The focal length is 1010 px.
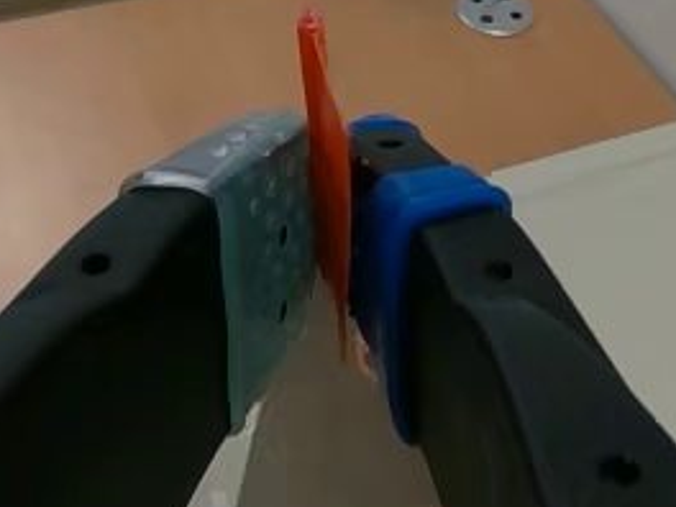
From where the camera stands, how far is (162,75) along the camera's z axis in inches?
33.60

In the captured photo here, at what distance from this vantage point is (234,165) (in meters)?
0.111

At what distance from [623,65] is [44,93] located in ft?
1.659

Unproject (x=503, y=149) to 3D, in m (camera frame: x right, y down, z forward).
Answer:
(0.136, -0.086, 0.818)

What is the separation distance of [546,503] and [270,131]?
69 mm

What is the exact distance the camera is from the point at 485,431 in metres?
0.080

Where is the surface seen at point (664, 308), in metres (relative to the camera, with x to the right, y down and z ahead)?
(0.154, 0.026, 0.468)

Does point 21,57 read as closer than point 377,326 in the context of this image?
No

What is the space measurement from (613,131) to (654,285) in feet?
1.278

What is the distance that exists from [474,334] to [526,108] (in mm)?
793

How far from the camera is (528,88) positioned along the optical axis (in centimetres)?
86.4

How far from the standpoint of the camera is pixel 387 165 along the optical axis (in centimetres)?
11.3

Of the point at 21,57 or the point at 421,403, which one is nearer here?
the point at 421,403

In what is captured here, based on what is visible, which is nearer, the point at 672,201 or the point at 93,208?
the point at 672,201

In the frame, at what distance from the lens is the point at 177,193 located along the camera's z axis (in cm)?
10.5

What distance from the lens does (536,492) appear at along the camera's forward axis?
0.066m

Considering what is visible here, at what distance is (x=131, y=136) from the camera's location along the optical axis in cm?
80.8
